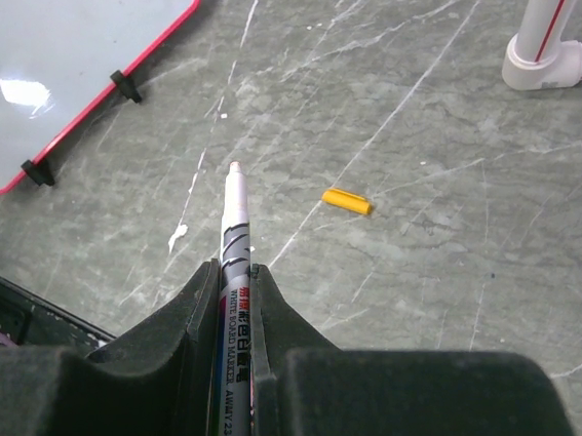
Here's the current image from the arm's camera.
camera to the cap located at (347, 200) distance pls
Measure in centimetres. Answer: About 39.6 centimetres
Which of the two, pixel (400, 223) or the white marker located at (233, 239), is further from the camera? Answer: Pixel (400, 223)
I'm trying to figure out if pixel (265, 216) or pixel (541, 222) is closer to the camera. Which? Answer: Pixel (541, 222)
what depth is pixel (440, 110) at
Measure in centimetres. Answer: About 39.4 centimetres
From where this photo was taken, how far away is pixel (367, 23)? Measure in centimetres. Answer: About 42.8 centimetres
